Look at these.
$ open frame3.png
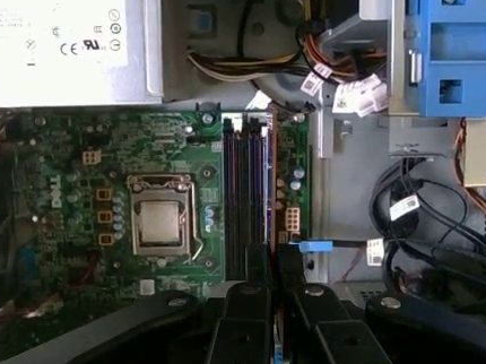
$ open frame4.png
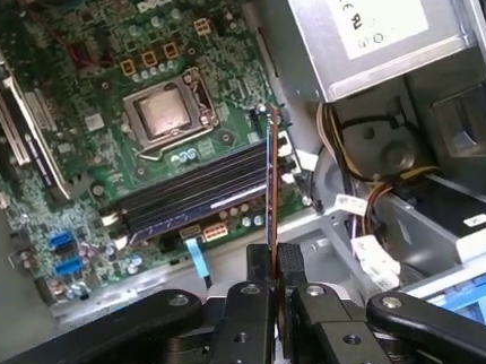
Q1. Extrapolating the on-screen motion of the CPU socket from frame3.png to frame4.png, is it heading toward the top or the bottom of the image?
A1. the top

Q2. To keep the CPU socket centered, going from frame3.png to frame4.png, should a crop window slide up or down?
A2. up

